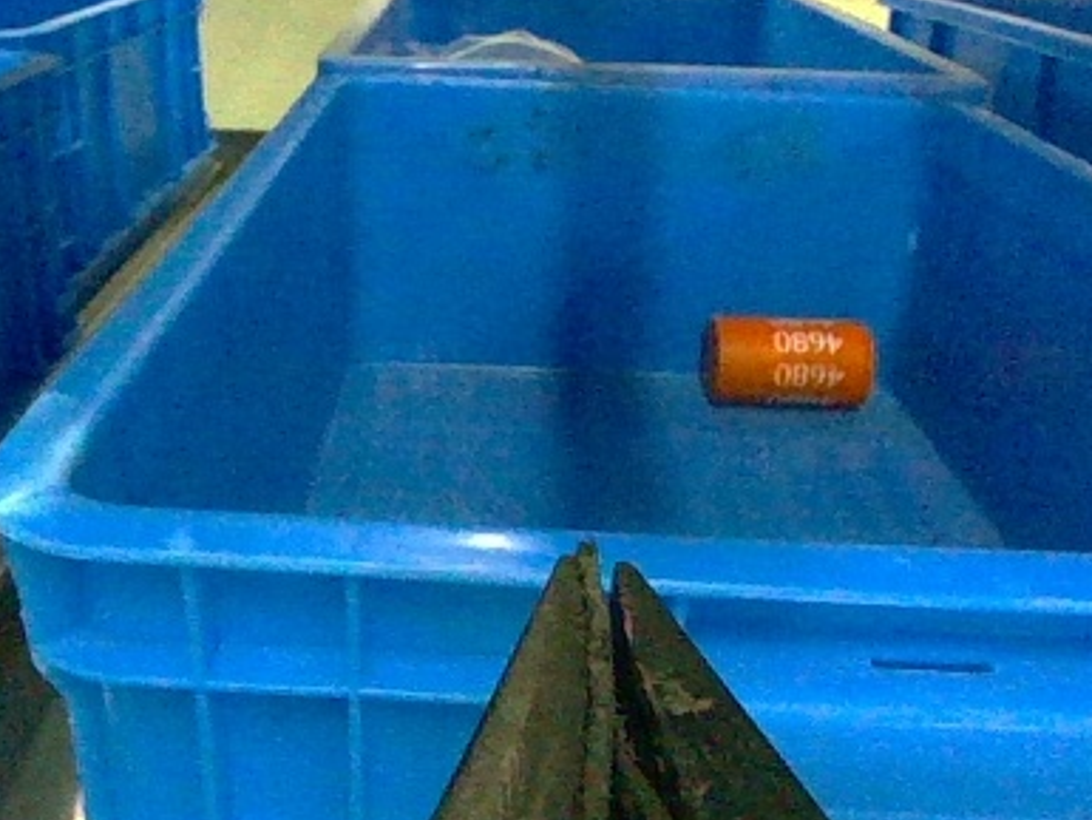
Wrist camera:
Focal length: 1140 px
Query: To blur out the orange cap at x=815, y=364 for privacy, which half of the image should I blur, right or left?
Result: right
Query: To get the large blue crate at x=815, y=41 out of the picture by the shortest sideways route, do I slide it left or right?
Result: right
Query: Which way should the gripper drift, right or left, to steer clear of the orange cap at x=815, y=364?
Result: left
